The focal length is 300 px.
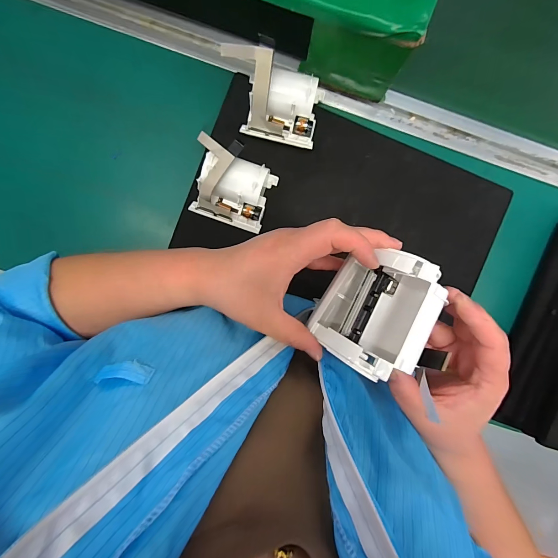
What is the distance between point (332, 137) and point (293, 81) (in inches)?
2.76

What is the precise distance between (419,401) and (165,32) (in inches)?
18.23

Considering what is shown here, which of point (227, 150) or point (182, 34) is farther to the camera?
point (182, 34)

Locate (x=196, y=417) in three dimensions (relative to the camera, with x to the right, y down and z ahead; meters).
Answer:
(-0.050, 0.083, 0.179)

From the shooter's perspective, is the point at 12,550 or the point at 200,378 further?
the point at 200,378

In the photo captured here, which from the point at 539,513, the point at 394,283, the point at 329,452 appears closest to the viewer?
the point at 329,452

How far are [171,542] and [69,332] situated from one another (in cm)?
18.3

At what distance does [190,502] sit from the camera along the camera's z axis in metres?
0.143

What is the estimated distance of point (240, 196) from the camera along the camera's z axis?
30.3 centimetres

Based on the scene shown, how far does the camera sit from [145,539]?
0.421ft

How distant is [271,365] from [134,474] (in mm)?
101

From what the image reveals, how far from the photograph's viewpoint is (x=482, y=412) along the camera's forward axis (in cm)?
22.0

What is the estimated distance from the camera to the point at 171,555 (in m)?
0.130

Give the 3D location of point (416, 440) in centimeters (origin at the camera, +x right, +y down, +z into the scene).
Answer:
(10.5, 12.3, 22.6)

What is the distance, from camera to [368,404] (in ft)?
0.767

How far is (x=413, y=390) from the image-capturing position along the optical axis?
21.8cm

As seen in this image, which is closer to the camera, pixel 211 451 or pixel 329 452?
pixel 211 451

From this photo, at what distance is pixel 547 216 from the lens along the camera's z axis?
1.184 feet

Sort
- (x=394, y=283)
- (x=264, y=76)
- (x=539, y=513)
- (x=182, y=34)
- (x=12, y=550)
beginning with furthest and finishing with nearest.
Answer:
(x=539, y=513), (x=182, y=34), (x=264, y=76), (x=394, y=283), (x=12, y=550)

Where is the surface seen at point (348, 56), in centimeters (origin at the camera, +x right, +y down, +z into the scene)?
(6.8, -21.6, 28.9)

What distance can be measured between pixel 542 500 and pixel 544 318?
169.4 centimetres

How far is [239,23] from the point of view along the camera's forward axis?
329 mm

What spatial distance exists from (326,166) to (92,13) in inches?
12.58
